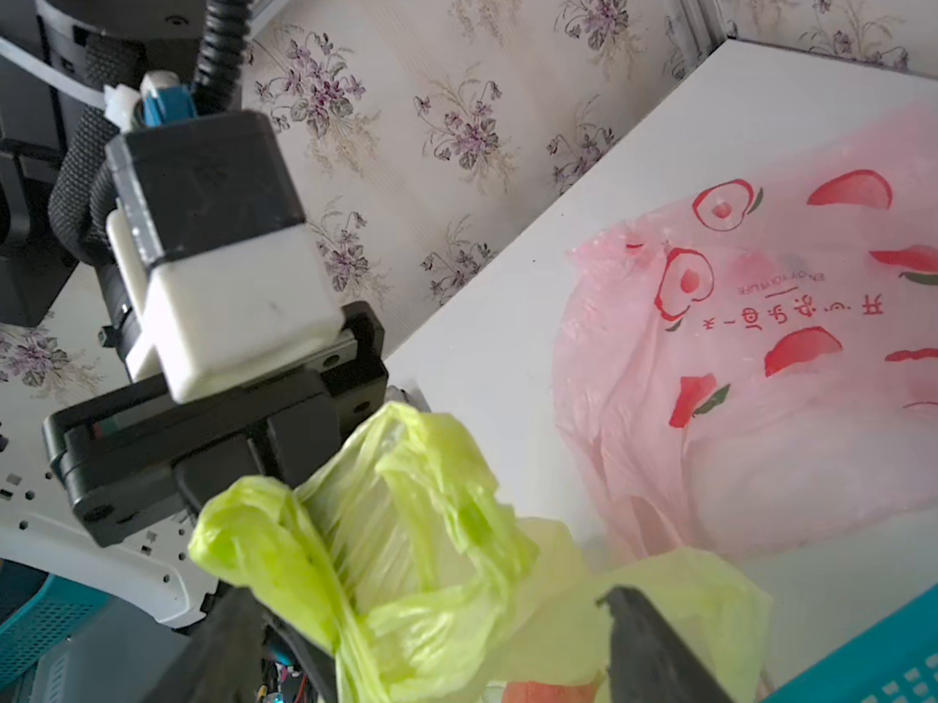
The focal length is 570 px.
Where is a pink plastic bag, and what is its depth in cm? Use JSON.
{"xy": [873, 334], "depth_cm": 42.2}
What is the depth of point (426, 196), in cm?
75.9
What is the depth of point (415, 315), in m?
0.836
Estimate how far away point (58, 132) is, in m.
0.183
